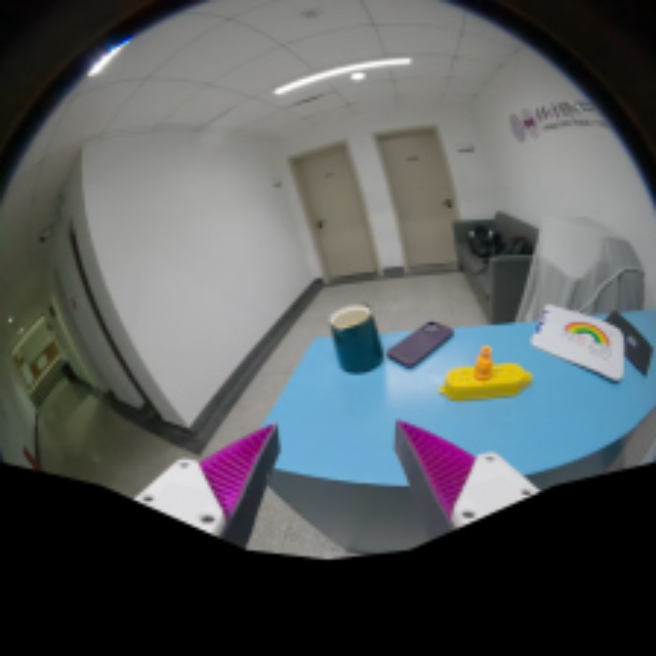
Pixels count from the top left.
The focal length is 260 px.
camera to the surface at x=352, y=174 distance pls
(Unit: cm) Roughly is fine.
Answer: 317 cm
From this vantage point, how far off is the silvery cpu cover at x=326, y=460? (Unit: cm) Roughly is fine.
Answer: I can't spot any silvery cpu cover.
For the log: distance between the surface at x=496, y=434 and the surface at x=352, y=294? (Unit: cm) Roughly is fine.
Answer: 306 cm
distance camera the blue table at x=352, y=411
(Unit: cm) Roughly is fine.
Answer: 44 cm
